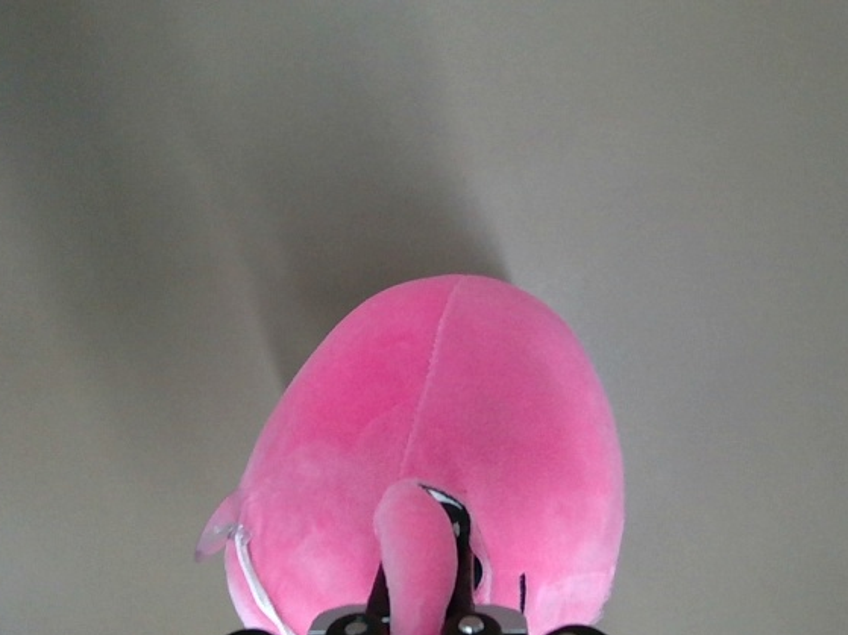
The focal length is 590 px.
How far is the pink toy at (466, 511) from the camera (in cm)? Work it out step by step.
True size ≈ 13.0 cm
Edges: (285, 392), (603, 601)
Size in the image = √((603 - 285)² + (601 - 392)²) = 381 px
Distance from the camera = focal length × true size / size in the image = 590 × 13.0 / 381 = 20.1 cm
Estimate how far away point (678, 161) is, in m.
0.392
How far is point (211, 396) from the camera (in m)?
0.420
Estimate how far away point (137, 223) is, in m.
0.404
